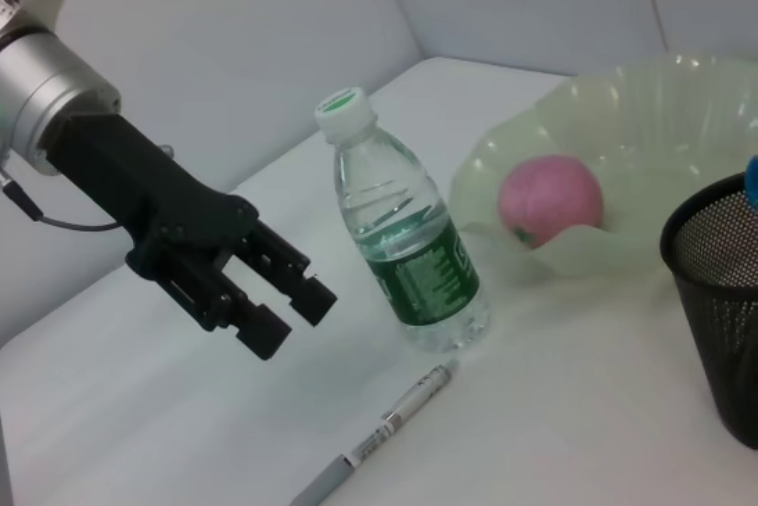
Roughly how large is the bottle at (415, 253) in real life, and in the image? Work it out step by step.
Physical size ≈ 18.3 cm
Endpoints: (331, 96), (465, 345)
Apparent size = sqrt((465 - 331)^2 + (345 - 96)^2) = 283 px
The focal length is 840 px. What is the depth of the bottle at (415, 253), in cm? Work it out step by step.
Depth = focal length * physical size / apparent size = 840 * 18.3 / 283 = 54.3 cm
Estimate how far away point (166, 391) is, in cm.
66.9
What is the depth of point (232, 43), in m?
0.928
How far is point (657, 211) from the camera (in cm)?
56.5
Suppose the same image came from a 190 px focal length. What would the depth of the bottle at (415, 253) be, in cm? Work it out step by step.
Depth = focal length * physical size / apparent size = 190 * 18.3 / 283 = 12.3 cm
